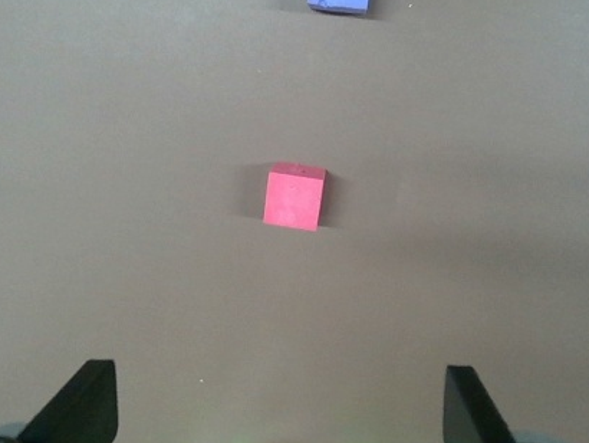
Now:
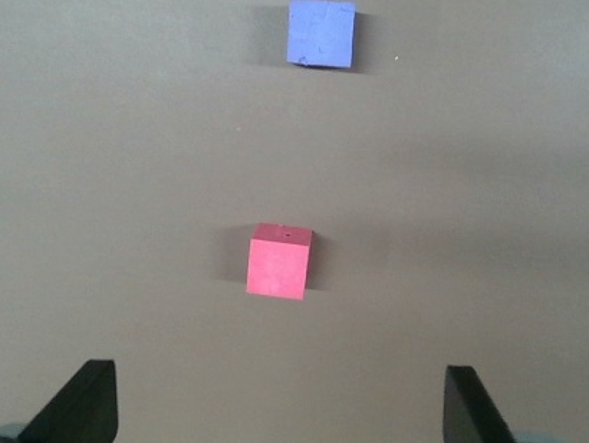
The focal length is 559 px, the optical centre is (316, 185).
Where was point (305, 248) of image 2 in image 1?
[319, 182]
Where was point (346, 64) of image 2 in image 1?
[363, 7]
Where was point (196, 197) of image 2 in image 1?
[217, 136]
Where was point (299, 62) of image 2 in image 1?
[319, 4]
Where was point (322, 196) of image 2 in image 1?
[336, 137]
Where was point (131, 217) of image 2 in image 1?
[156, 154]
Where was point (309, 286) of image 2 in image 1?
[322, 220]
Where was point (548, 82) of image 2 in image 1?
[553, 32]
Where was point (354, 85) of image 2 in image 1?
[369, 31]
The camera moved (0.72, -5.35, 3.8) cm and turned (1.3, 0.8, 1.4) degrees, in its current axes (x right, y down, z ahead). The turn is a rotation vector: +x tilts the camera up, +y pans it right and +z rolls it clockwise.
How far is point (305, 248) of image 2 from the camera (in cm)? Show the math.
Match in image 1: (319, 182)
Lens distortion: small
Without the rotation = (319, 182) rotated by (-1.3, -0.8, -1.4) degrees = (311, 195)
Parallax in y = 195 - 248 = -53 px
Pixels from centre = 195 - 185 = 10 px
Depth = (focal length * move down - pixels from centre * move ahead) / parallax = (559 * (-5.35) - 10 * 3.8) / (-53) = (-2990.65 - 38) / (-53) = -3028.65 / (-53) = 57.1 cm
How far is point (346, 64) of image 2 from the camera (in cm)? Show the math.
Match in image 1: (363, 7)
Lens distortion: small
Without the rotation = (363, 7) rotated by (-1.3, -0.8, -1.4) degrees = (351, 20)
Parallax in y = 20 - 64 = -44 px
Pixels from centre = 20 - 185 = -165 px
Depth = (focal length * move down - pixels from centre * move ahead) / parallax = (559 * (-5.35) - (-165) * 3.8) / (-44) = (-2990.65 - (-627)) / (-44) = -2363.65 / (-44) = 53.7 cm
